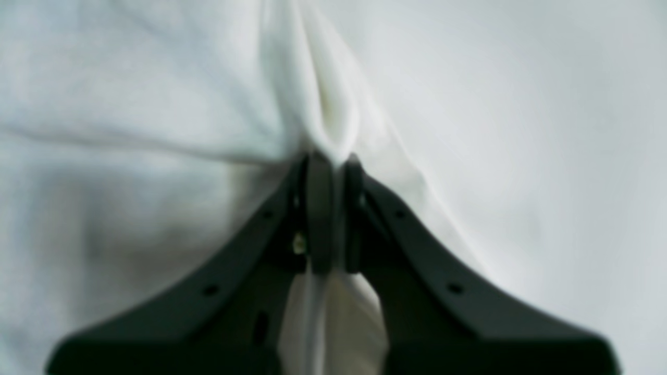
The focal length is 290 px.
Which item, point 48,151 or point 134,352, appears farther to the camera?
point 48,151

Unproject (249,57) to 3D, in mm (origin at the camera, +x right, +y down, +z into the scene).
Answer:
(-36, -56, 121)

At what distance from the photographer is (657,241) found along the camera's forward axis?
0.447 feet

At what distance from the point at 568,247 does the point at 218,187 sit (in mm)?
169

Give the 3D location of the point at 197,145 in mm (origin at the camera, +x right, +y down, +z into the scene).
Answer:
(-57, -18, 118)

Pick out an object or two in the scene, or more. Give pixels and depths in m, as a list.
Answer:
- cloth (157, 104): 0.119 m

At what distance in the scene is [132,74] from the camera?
11.8 centimetres

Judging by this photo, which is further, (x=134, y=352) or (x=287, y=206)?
(x=287, y=206)

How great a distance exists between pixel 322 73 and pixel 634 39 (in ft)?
0.566

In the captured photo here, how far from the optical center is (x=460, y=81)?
0.143 meters

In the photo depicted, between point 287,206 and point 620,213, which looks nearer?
point 287,206

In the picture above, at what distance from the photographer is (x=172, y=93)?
0.120m

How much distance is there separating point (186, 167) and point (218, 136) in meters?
0.018

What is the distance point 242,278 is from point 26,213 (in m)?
0.105

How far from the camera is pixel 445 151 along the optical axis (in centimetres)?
14.0

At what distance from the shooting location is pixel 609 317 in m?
0.133

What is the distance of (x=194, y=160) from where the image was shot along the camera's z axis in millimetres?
118

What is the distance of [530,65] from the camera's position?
0.145m
